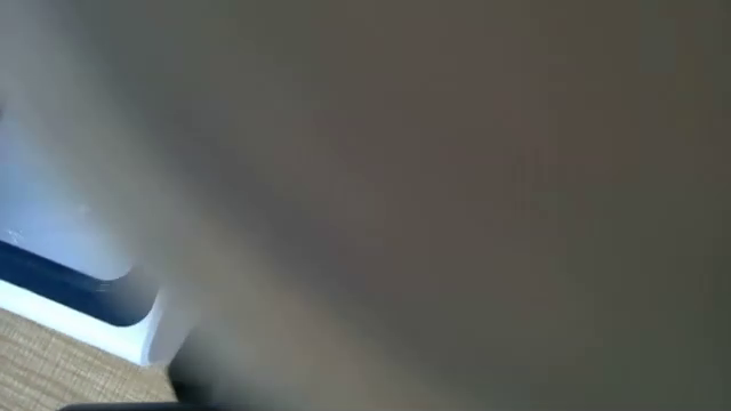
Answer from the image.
please estimate depth for the spot at pixel <112, 375>
A rough figure will do.
17 cm.
Let me know the depth of the spot at pixel <131, 379>. A rough figure will do.
17 cm.
Find the depth of the spot at pixel <58, 392>. A rough figure will do.
16 cm.
Guess how far the spot at pixel <23, 388> is from the lens. A rough figure will do.
17 cm.
I'd like the distance from the camera to the spot at pixel <118, 386>. A rough figure will do.
17 cm.
Any idea how far the spot at pixel <118, 386> is from the spot at pixel <23, 388>? A rough figure will do.
4 cm.
